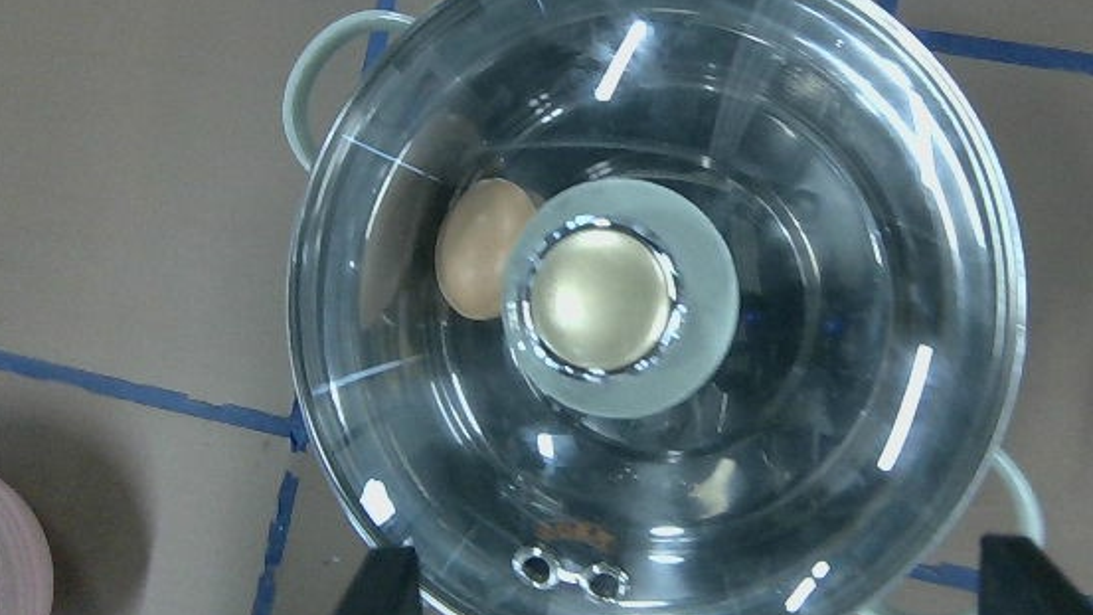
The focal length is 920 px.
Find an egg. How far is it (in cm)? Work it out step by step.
Location: (491, 214)
Opposite edges: (456, 310), (501, 179)
Span in pixels = √((501 − 456)² + (310 − 179)²) = 139 px
True span ≈ 5.7 cm
Depth = focal length × true span / span in pixels = 920 × 5.7 / 139 = 37.7 cm
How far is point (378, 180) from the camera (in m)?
0.33
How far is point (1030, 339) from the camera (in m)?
0.41
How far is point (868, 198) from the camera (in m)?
0.34
